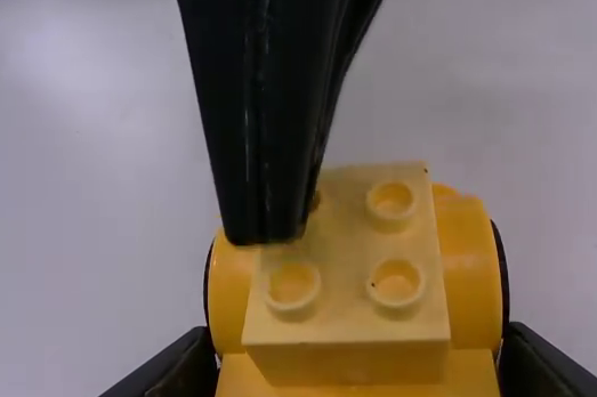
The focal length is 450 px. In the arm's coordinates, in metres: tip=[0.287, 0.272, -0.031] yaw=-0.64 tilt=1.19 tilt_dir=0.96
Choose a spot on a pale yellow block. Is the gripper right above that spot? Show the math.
Pale yellow block: pixel (348, 307)
Where the gripper would land: (359, 350)
Offset right in the picture ≈ 0.000 m
Offset up in the picture ≈ -0.003 m
Picture right, in the arm's axes = (cos(yaw), sin(yaw)) = (cos(-0.64), sin(-0.64)) = (0.802, -0.597)
Picture up, in the arm's axes = (-sin(yaw), cos(yaw)) = (0.597, 0.802)
Move = offset right × picture right + offset up × picture up = 0.000 × (0.802, -0.597) + (-0.003) × (0.597, 0.802) = (-0.002, -0.002) m
New position = tip + move = (0.287, 0.272) + (-0.002, -0.002) = (0.285, 0.270) m
Length of the move = √((-0.002)² + (-0.002)²) = 0.003 m
Lined up (within 0.02 m)? 0.003 < 0.02, so yes
